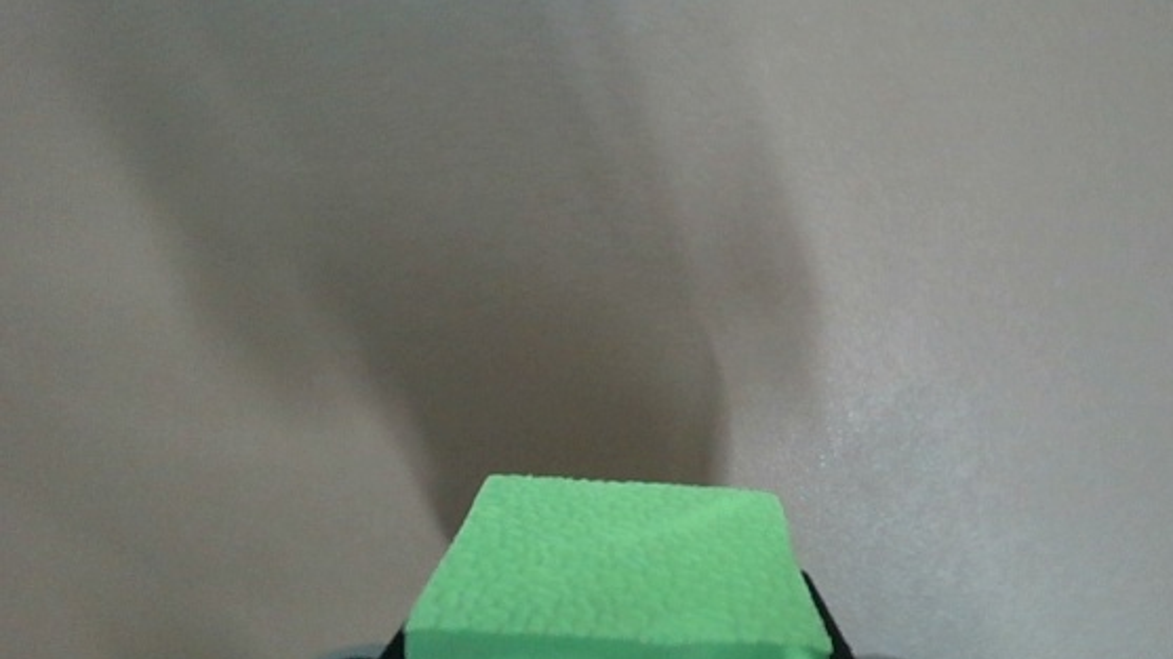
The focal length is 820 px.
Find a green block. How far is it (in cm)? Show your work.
Location: (620, 641)
Edges: (407, 649), (828, 649)
Size in the image = 828 - 407 = 421 px
Physical size: about 5.9 cm
Distance = focal length * physical size / size in the image = 820 * 5.9 / 421 = 11.5 cm
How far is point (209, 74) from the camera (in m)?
0.183
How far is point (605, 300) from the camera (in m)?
0.193
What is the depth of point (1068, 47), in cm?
17.9
